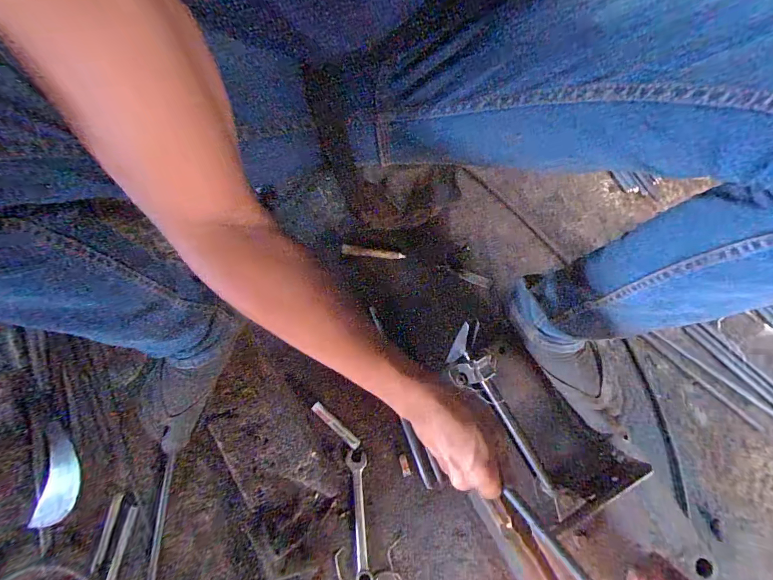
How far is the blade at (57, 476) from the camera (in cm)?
56.8
